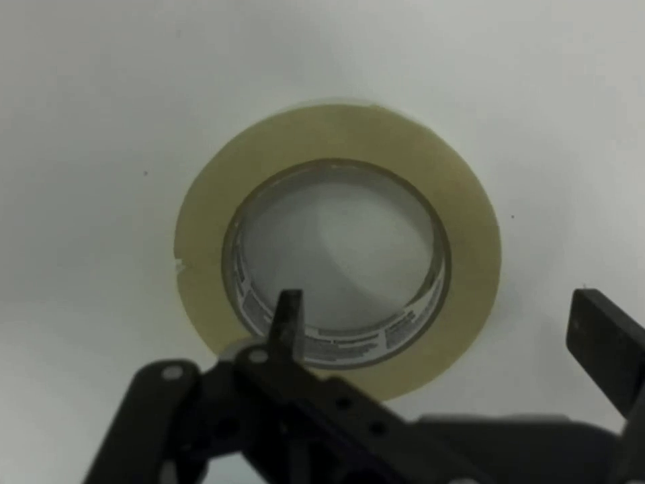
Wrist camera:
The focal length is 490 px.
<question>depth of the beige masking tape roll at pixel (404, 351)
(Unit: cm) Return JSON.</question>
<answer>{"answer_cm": 19.0}</answer>
